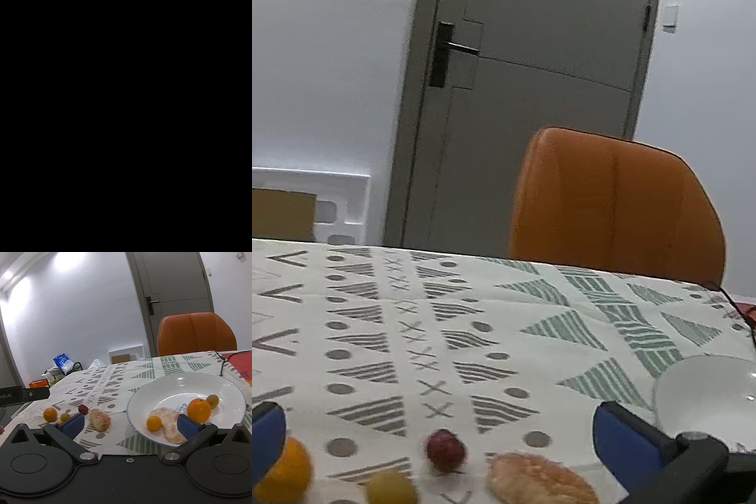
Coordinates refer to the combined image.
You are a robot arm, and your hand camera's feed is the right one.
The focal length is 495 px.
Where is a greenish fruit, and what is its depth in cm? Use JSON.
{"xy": [391, 490], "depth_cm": 22.7}
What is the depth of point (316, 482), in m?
0.246
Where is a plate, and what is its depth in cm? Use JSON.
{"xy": [733, 396], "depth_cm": 34.3}
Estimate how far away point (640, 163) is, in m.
0.871
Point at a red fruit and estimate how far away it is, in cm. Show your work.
Position in the image: (446, 449)
Edges: (425, 458), (465, 445)
Apparent span = sqrt((465 - 425)**2 + (458 - 445)**2) = 42 px
Actual span ~ 2.3 cm
Distance = focal length * actual span / apparent span = 495 * 2.3 / 42 = 27.1 cm
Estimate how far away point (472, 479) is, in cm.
26.8
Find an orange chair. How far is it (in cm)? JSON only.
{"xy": [615, 209], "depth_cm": 86.7}
